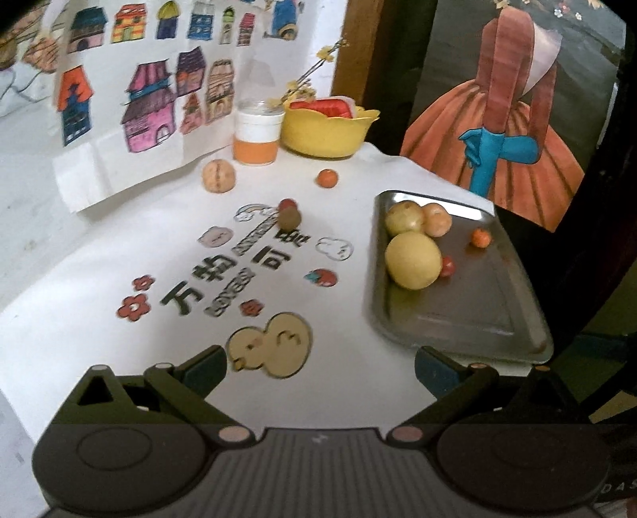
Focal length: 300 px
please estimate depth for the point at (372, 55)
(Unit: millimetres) It's 513 millimetres away.
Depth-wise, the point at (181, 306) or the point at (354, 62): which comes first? I'd say the point at (181, 306).
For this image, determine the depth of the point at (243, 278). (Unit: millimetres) Maybe 268 millimetres.
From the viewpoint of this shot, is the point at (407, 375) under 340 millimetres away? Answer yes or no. yes
